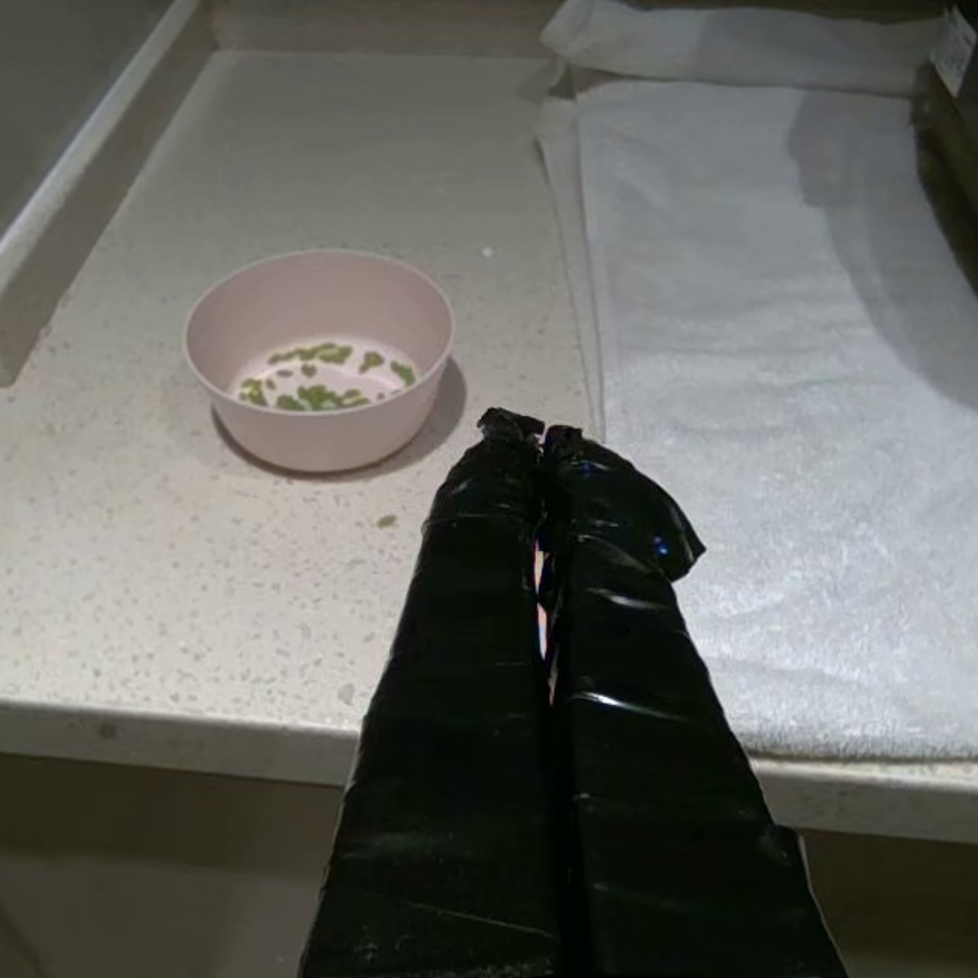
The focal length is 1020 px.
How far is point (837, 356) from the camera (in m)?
0.491
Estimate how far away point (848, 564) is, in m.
0.401
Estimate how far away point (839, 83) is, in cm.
66.1
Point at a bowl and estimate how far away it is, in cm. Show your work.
Location: (317, 334)
Edges: (190, 360), (446, 360)
Apparent span = 446 - 190 = 256 px
Actual span ≈ 11.6 cm
Distance from the camera = focal length * actual span / apparent span = 1020 * 11.6 / 256 = 46.2 cm
